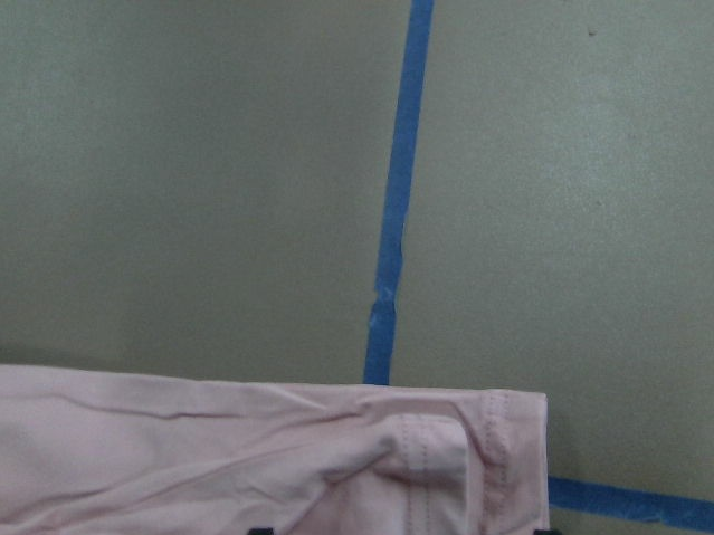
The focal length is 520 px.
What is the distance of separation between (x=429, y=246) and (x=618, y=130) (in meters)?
0.09

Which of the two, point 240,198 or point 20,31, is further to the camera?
point 20,31

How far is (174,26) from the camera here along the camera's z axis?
0.800 ft

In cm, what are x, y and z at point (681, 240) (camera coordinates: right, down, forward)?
(12.2, -1.0, 19.5)

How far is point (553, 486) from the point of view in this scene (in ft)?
0.58

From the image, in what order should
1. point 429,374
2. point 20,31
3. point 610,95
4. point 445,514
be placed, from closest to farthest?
point 445,514
point 429,374
point 610,95
point 20,31

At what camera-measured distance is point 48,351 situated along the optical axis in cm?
20.7

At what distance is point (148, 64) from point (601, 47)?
0.664 ft

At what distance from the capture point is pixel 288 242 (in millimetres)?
210

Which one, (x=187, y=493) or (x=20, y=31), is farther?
(x=20, y=31)

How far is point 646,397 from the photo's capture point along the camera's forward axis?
181mm

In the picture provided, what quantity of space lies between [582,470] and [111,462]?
0.548ft

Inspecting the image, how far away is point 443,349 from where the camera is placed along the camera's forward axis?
193 millimetres

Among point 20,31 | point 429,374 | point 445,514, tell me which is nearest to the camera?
point 445,514

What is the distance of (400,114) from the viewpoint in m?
0.22

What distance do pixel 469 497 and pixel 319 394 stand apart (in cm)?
6.2

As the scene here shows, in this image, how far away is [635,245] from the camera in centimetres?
19.6

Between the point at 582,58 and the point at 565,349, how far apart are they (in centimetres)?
12.4

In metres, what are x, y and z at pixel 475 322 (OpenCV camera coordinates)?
(0.045, 0.021, 0.194)

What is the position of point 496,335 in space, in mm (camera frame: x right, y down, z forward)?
(52, 25, 192)

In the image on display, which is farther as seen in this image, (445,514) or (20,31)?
(20,31)

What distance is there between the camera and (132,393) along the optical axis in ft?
0.64

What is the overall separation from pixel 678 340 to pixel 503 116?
0.11 m
